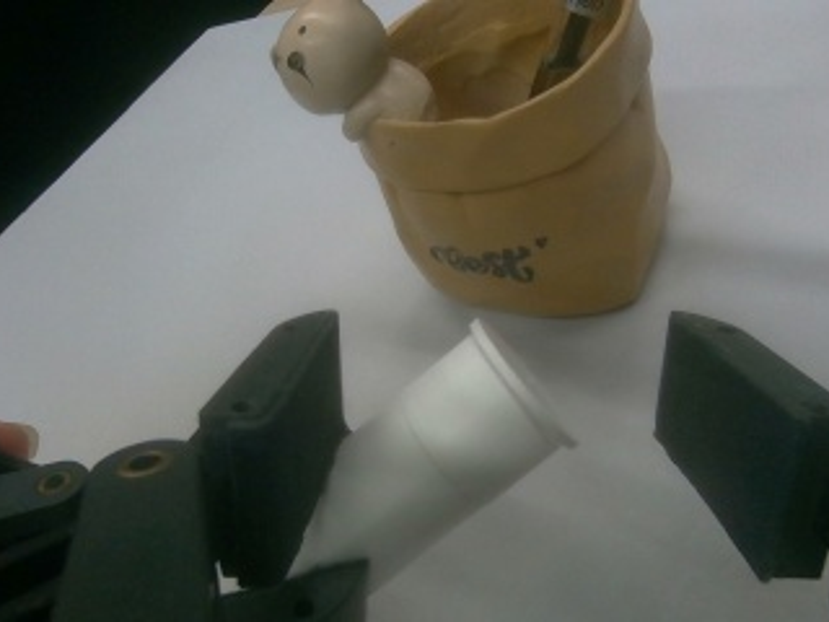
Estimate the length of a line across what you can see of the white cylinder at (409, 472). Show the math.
Actual size ≈ 1.9 cm
Edges: (371, 421), (450, 527)
Apparent size = √((450 - 371)² + (527 - 421)²) = 132 px
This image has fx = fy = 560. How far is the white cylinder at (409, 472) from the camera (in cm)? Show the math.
Distance from the camera = focal length × actual size / apparent size = 560 × 1.9 / 132 = 8.1 cm
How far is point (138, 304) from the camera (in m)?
0.29
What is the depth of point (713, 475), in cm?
8.5
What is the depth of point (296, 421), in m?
0.07
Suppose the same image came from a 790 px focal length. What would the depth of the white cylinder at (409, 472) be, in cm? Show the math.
Distance from the camera = focal length × actual size / apparent size = 790 × 1.9 / 132 = 11.4 cm
